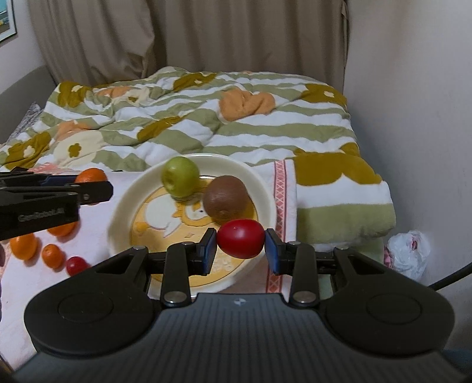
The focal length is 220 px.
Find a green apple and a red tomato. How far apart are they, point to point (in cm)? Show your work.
Green apple: at (180, 173), depth: about 26.2 cm
Red tomato: at (239, 238), depth: about 13.2 cm
Gap across the image: about 8.4 cm
Depth gap = 26.2 - 13.2 = 13.0 cm
Distance = sqrt(gap across the image^2 + depth gap^2) = sqrt(8.4^2 + 13.0^2) = 15.5 cm
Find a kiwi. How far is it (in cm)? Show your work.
Location: (227, 200)
Edge pixels: (203, 206), (247, 191)
Apparent span = sqrt((247 - 203)^2 + (206 - 191)^2) = 46 px
Physical span: about 5.2 cm
Distance from the camera = focal length * physical span / apparent span = 220 * 5.2 / 46 = 24.9 cm
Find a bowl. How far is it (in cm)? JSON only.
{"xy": [128, 230], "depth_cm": 25.3}
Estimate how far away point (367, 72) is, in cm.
76.8
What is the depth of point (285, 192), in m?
0.295
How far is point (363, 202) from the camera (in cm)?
37.8
